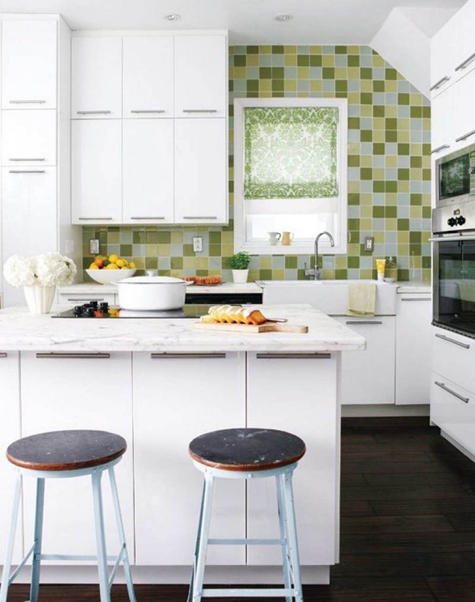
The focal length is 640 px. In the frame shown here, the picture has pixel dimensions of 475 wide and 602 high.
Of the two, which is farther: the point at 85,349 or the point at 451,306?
the point at 451,306

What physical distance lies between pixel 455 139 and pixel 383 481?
6.10ft

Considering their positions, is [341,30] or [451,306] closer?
[451,306]

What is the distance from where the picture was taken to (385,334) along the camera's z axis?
4340mm

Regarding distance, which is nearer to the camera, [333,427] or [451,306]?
[333,427]

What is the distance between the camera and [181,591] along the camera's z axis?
86.3 inches

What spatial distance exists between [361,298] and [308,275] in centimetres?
72

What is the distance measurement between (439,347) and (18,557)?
260 cm

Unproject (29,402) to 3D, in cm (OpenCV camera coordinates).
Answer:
(-69, 34, 212)

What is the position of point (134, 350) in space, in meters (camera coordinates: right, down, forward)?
(-0.31, 0.15, 1.93)

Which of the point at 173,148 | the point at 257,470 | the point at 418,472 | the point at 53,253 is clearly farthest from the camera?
the point at 173,148

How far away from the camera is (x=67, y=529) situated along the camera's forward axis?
2.14 metres

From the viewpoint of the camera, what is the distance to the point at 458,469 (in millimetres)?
3346

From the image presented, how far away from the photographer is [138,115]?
178 inches

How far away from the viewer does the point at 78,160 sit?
4.56m

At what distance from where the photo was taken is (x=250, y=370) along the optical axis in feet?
6.96

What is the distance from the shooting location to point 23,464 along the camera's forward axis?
65.1 inches

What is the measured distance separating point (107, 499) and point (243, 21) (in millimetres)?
3481

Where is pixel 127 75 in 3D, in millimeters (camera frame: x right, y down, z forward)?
(-775, -1594, 4508)

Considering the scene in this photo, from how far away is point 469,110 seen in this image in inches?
129

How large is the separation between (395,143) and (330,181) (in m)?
0.58

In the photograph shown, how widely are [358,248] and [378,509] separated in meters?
2.57

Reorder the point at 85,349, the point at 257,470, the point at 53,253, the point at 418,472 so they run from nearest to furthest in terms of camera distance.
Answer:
the point at 257,470
the point at 85,349
the point at 53,253
the point at 418,472
